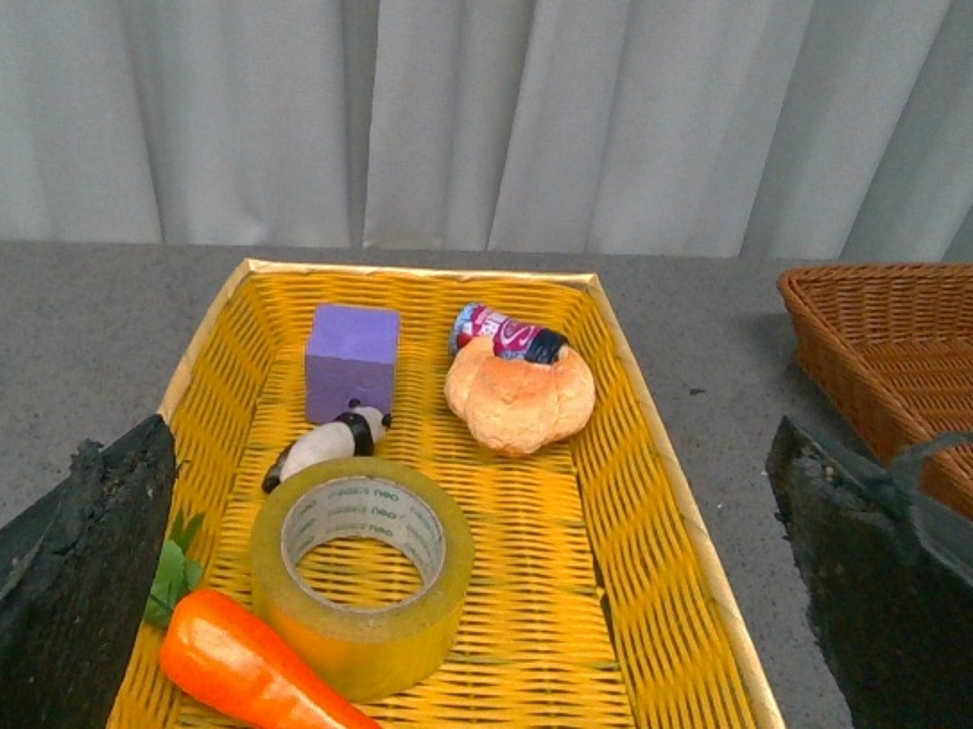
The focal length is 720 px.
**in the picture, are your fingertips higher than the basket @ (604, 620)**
Yes.

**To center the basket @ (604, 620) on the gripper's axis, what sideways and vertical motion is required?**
Right by 100 mm, then down by 267 mm.

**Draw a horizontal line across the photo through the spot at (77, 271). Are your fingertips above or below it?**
Below.

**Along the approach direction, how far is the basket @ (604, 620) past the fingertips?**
About 167 mm.

